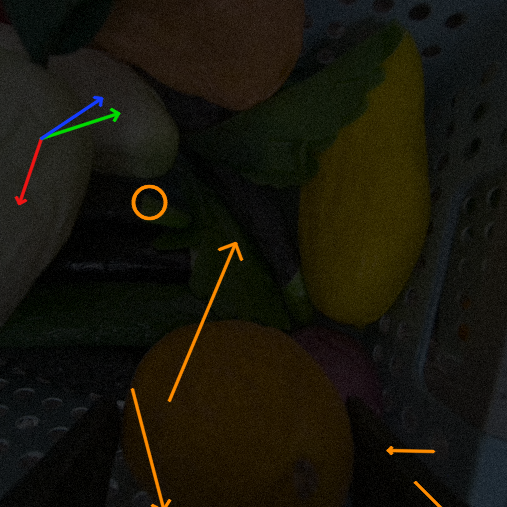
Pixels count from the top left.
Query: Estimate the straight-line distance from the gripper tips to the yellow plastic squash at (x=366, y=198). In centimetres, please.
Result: Roughly 9.3 centimetres.
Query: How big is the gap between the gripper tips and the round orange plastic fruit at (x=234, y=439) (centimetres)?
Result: 3.0 centimetres from the fingertips.
